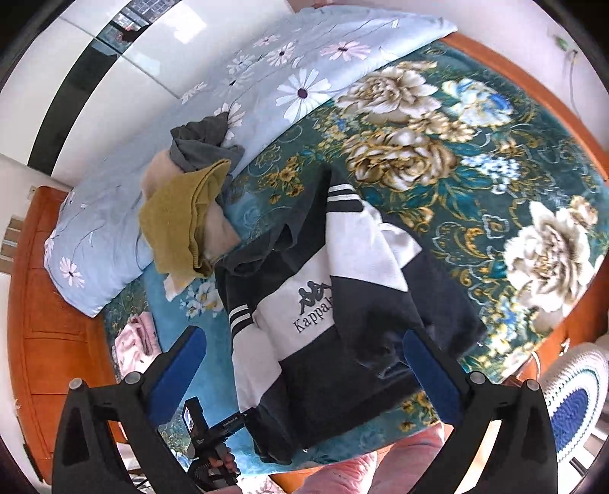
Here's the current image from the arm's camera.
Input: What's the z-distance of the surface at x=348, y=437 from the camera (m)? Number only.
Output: 0.338
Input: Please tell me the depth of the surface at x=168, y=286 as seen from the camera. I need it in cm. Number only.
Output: 63.4
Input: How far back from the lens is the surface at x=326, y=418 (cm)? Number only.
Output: 35.1
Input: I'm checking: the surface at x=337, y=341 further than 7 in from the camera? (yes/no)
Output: Yes
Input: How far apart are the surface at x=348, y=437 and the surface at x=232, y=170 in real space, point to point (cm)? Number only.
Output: 67.6
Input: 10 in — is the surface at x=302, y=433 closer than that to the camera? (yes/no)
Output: No
